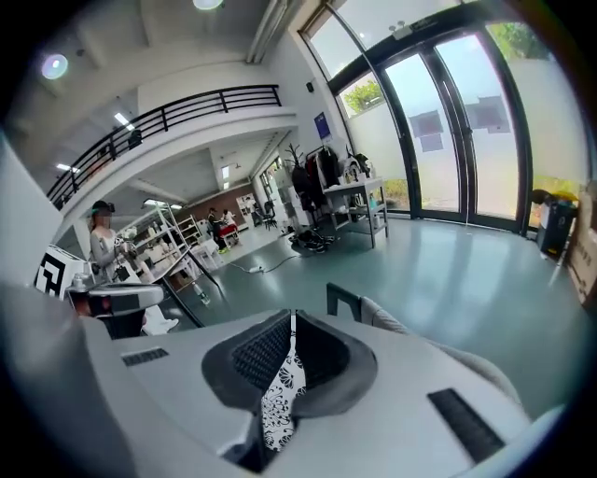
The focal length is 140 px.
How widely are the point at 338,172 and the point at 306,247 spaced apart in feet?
4.50

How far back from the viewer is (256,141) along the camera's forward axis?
3342 millimetres

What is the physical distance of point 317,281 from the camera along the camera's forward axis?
54.26 inches

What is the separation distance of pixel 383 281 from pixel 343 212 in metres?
1.05

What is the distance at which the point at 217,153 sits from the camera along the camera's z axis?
119.74 inches

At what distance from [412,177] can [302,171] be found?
1.76 meters

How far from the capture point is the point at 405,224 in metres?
1.79

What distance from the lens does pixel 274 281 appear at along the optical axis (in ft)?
5.29

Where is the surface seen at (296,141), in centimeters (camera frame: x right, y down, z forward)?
(1.6, -236.9, 293.4)

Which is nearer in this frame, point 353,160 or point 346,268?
point 346,268

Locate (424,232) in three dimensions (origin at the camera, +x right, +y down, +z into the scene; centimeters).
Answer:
(165.3, -10.6, 142.4)

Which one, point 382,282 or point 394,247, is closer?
point 382,282

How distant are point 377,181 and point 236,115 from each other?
8.920 ft

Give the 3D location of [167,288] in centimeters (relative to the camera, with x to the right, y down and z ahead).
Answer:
(-88.0, 32.2, 74.3)

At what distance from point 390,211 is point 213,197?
18.906 feet

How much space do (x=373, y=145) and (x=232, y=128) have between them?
2.52 metres

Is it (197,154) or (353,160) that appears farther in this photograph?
(197,154)

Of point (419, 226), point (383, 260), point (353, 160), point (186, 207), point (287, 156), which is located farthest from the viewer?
point (186, 207)

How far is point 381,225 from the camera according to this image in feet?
5.26

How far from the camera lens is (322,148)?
7.495 feet

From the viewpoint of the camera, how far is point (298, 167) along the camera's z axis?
7.789 ft

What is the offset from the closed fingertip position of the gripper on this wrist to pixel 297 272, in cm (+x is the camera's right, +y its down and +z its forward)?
(2.6, 31.6, 154.5)

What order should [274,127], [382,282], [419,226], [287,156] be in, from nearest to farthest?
1. [382,282]
2. [419,226]
3. [274,127]
4. [287,156]

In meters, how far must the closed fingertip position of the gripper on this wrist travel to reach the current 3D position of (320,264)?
1.58

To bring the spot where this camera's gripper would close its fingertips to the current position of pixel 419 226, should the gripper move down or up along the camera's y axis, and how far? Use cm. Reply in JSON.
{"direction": "up", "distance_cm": 26.2}

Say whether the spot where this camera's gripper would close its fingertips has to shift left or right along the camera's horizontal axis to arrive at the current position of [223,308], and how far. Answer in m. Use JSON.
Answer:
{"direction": "left", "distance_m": 0.804}

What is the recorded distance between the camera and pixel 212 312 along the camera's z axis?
1.38 m
